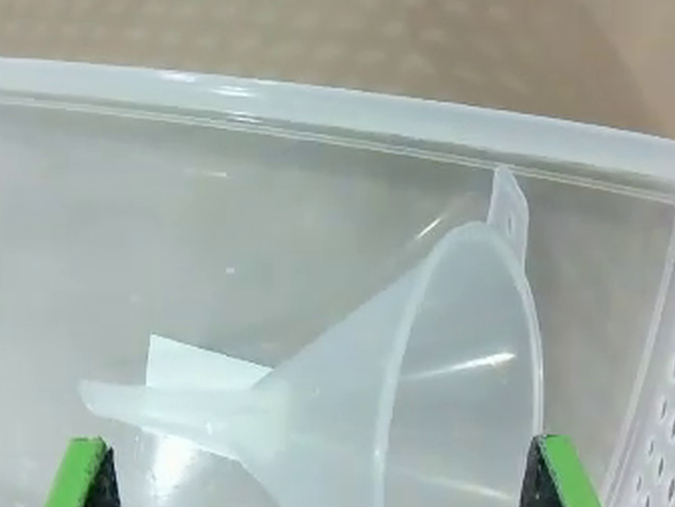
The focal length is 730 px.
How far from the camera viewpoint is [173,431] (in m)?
0.235

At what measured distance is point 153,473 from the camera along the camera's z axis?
0.804ft

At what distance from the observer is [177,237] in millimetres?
224

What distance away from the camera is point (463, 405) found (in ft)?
0.702

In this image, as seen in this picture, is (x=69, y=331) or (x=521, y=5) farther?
(x=69, y=331)

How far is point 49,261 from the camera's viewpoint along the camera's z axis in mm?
236

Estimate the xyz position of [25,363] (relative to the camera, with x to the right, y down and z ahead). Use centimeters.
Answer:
(-11.4, 4.0, 24.8)

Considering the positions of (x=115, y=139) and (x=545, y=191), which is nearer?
(x=545, y=191)

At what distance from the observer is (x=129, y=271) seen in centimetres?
23.0

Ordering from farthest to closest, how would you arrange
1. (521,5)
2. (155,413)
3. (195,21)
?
(155,413)
(195,21)
(521,5)

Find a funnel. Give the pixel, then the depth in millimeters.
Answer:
(421, 441), 220 millimeters

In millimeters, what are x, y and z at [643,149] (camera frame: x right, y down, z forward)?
(55, -19, 122)

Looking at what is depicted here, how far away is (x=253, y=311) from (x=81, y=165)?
75mm

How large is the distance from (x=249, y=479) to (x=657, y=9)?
0.194 meters

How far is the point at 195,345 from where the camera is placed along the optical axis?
0.755 feet

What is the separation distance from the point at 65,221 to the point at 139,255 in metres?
0.030

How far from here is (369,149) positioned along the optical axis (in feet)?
0.674
